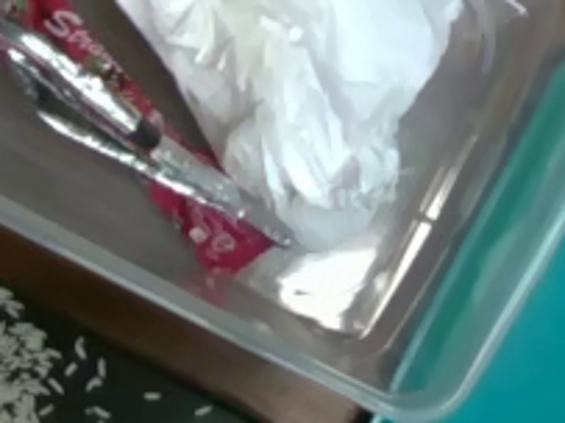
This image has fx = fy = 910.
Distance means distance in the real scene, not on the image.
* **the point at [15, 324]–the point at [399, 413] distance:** 16.2 cm
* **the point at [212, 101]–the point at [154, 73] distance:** 3.7 cm
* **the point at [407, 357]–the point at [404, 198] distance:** 6.5 cm
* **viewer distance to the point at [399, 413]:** 26.4 cm
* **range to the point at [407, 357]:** 35.5 cm
